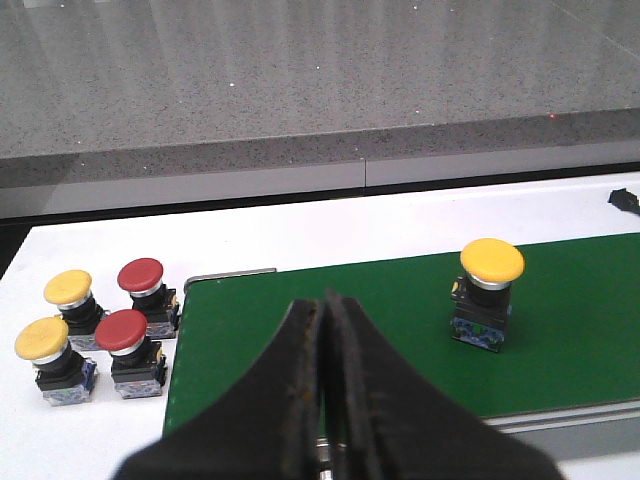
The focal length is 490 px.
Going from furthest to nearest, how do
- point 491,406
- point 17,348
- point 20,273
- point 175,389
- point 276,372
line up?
point 20,273
point 17,348
point 175,389
point 491,406
point 276,372

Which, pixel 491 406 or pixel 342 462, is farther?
pixel 491 406

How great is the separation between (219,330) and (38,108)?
17.90 inches

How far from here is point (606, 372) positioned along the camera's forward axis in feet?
1.072

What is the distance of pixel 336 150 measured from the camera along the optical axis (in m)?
0.569

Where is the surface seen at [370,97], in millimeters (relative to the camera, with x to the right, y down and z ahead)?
(62, -151, 615)

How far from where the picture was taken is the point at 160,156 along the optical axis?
0.560 m

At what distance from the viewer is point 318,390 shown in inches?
3.78

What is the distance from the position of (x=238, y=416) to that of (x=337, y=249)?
47.6 cm

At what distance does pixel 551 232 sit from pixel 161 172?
1.464 ft

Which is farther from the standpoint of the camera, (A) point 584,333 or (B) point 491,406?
(A) point 584,333

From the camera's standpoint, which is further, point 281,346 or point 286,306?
point 286,306

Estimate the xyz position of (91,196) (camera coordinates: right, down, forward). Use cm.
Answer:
(-27.7, -2.6, 59.6)

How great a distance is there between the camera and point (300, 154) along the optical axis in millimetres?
570

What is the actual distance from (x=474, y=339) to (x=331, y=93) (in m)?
0.388

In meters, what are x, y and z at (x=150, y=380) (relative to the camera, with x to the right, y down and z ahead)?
(-0.137, 0.131, 0.397)

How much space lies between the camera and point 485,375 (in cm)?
33.2

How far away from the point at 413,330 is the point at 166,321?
0.223 metres

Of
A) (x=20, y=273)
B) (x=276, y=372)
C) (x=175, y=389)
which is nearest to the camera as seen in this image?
(x=276, y=372)

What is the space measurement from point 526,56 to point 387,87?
212 millimetres

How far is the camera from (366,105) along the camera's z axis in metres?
0.598

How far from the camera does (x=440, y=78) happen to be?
64.8cm

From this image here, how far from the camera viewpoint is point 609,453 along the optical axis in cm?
35.2
